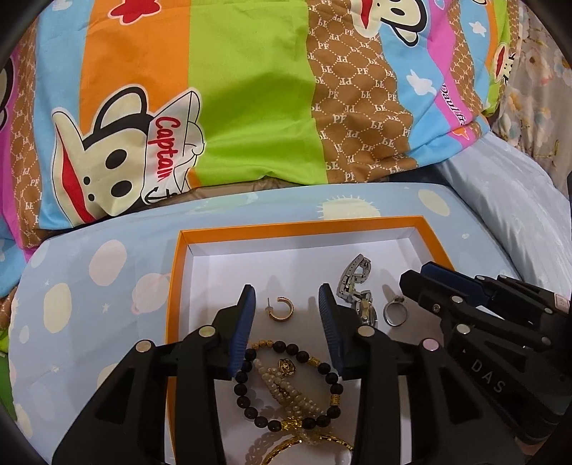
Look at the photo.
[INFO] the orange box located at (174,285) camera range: 12 cm
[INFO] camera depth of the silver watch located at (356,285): 16 cm
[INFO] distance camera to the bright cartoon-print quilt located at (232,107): 21 cm
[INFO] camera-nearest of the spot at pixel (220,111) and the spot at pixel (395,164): the spot at pixel (220,111)
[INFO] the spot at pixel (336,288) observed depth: 16 cm
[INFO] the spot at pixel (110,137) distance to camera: 16 cm
